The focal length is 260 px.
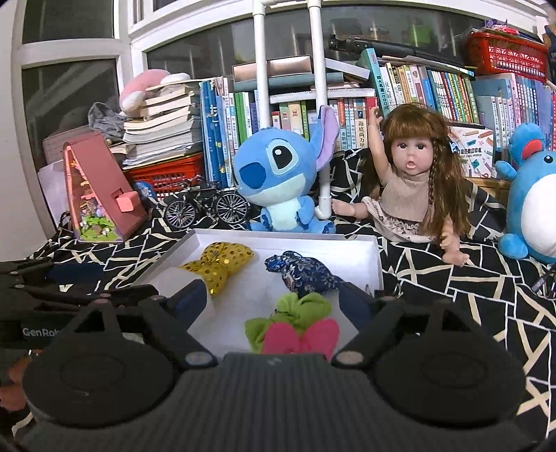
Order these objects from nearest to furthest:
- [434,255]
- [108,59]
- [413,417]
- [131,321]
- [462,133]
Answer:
1. [413,417]
2. [131,321]
3. [434,255]
4. [462,133]
5. [108,59]

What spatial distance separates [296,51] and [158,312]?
794mm

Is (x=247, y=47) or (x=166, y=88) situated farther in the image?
(x=247, y=47)

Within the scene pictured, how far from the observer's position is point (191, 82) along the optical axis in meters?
0.50

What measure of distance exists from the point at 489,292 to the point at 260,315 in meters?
0.31

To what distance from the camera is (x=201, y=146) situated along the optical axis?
1.748 ft

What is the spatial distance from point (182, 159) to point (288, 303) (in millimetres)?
392

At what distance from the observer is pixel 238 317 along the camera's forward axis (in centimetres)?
28.5

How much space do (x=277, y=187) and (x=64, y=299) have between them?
1.057ft

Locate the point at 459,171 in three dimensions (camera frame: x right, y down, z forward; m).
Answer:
(0.275, -0.075, 0.311)

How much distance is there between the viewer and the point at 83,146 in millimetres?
434

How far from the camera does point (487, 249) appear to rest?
0.33m

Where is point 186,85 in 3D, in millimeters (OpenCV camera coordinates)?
(-196, -302, 491)

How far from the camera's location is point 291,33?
0.63m

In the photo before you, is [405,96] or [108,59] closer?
[405,96]

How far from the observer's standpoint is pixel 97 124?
23.23 inches

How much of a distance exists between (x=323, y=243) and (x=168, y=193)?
390 millimetres

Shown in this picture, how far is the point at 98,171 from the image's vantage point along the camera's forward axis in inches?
18.38

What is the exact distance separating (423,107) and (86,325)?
431mm

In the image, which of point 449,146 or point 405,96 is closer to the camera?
point 449,146

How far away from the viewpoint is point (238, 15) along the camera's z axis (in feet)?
1.81

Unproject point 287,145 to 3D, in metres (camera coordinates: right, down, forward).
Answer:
(0.018, -0.116, 0.378)

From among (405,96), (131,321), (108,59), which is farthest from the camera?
(108,59)
